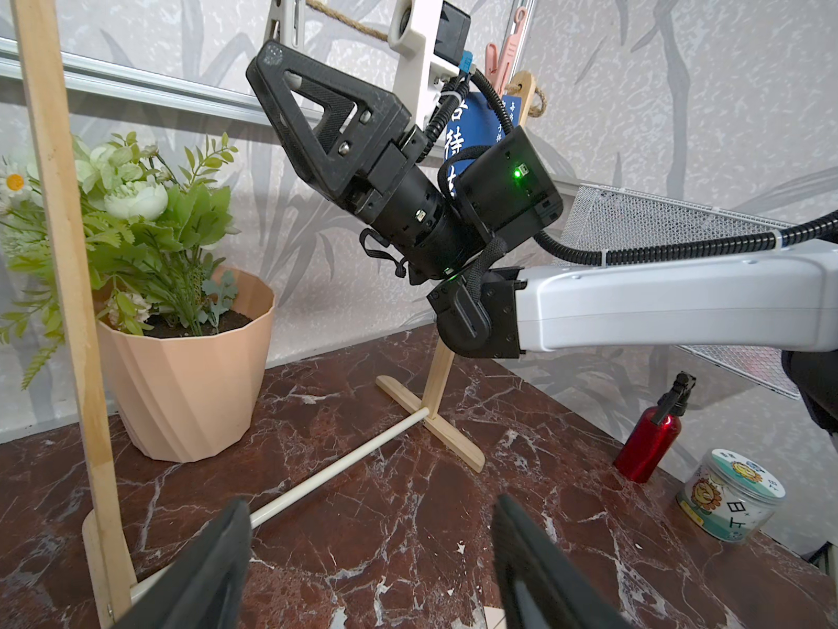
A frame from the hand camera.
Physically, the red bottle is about 185 millimetres in length.
